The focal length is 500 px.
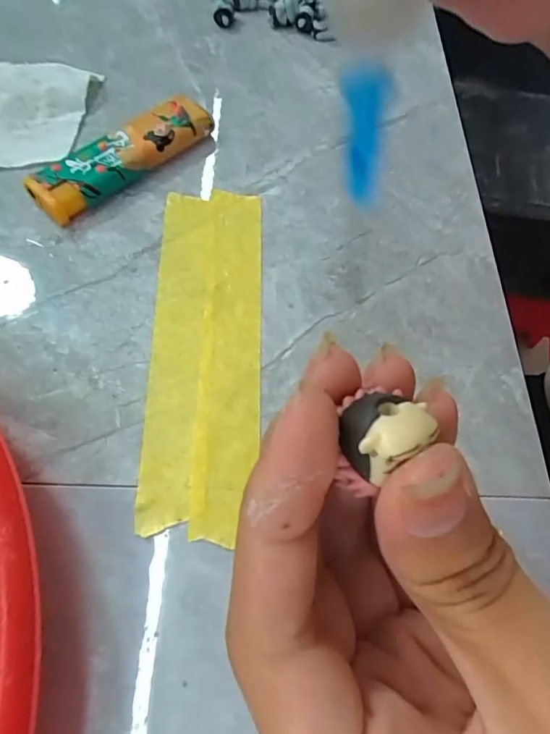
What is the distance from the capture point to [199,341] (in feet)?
0.551

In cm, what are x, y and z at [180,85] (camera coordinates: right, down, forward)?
(-4.4, -13.2, 23.4)

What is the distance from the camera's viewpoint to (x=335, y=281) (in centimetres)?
18.4

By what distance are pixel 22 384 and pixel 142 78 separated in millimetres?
161

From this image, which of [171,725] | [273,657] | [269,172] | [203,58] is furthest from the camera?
[203,58]

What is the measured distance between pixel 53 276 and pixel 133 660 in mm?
125

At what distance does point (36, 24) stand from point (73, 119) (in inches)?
2.92

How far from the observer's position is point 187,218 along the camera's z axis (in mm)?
194

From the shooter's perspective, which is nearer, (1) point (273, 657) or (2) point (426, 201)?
(1) point (273, 657)

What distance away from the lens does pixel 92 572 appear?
0.438 feet

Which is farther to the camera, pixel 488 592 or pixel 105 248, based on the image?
pixel 105 248

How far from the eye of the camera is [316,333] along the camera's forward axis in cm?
17.3

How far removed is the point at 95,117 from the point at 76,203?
6.1cm

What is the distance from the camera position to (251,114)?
0.737 ft

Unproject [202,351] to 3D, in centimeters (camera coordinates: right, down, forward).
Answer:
(-2.4, -0.5, 16.6)

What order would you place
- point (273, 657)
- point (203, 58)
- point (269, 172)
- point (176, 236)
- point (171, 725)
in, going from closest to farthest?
point (273, 657) → point (171, 725) → point (176, 236) → point (269, 172) → point (203, 58)

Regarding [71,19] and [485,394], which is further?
[71,19]

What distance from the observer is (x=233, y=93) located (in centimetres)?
23.0

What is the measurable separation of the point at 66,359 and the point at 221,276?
0.196 ft

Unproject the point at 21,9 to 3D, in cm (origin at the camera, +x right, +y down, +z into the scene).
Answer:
(-12.6, -17.8, 24.9)

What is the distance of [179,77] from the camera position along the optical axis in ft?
0.775

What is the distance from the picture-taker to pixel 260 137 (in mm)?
218

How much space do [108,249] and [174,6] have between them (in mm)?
167
